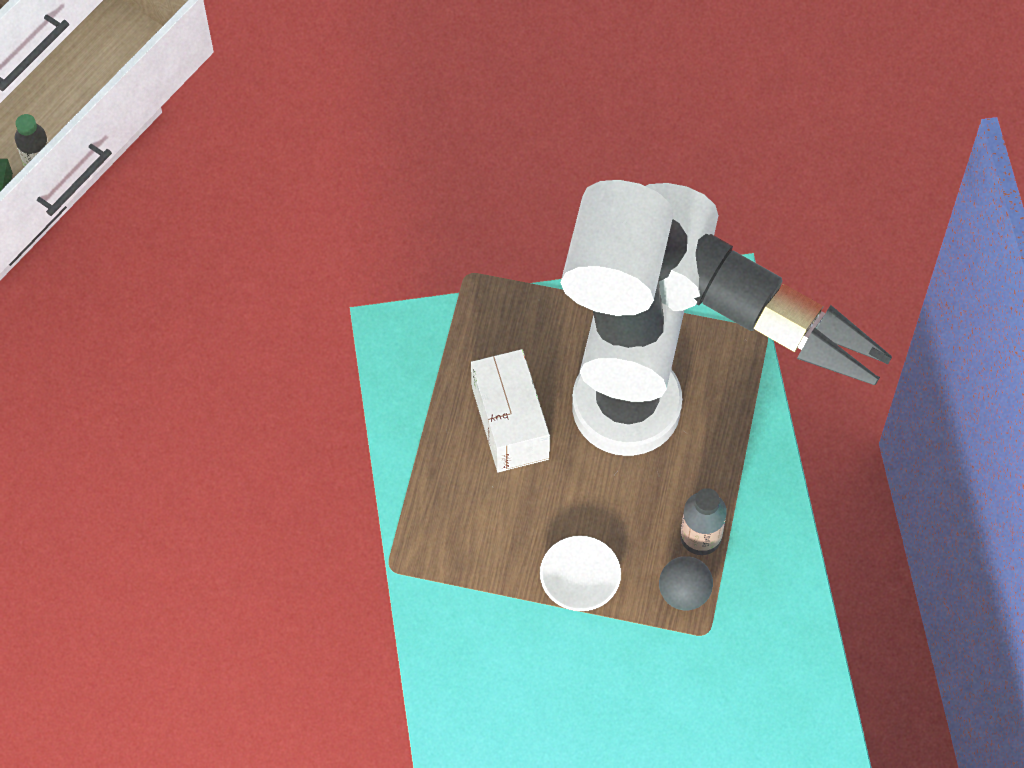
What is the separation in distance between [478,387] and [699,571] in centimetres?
36.9

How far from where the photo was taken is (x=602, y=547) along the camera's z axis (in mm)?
2960

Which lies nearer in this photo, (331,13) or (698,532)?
(698,532)

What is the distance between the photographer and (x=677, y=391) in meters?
3.05

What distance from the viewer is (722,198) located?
404.8cm

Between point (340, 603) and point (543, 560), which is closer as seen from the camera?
point (543, 560)

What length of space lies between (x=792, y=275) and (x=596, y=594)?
117.5 cm

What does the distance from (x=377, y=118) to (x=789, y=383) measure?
86.0cm

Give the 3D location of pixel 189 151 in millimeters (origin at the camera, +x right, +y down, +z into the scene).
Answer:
(-556, -401, 4093)

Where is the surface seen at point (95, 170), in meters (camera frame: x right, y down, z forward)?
(-0.632, -0.324, 3.601)

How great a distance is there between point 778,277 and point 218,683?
49.86 inches

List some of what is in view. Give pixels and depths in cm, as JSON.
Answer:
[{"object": "ball", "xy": [686, 583], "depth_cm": 289.8}, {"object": "bowl", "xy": [580, 573], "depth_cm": 296.9}]

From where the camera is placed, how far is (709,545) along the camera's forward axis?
2959 mm

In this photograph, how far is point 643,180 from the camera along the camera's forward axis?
4065 mm

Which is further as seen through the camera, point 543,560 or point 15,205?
point 15,205

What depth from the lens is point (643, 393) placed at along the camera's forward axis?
2.90 m

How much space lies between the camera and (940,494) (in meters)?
3.47

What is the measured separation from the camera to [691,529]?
2.93 metres
